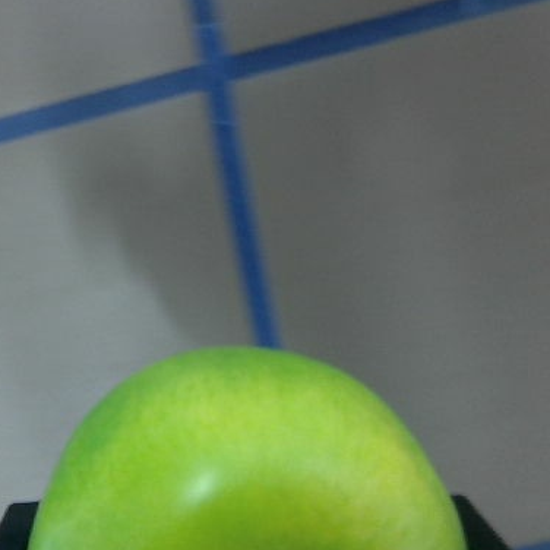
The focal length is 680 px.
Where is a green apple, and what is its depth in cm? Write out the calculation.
Pixel: (240, 484)
Edge pixels: (49, 485), (442, 485)
Size in pixels = 442 - 49 = 393 px
Real size ≈ 8.1 cm
Distance = focal length · real size / size in pixels = 680 · 8.1 / 393 = 14.0 cm
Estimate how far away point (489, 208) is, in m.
0.295
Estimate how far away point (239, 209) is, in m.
0.293
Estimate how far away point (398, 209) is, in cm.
29.4
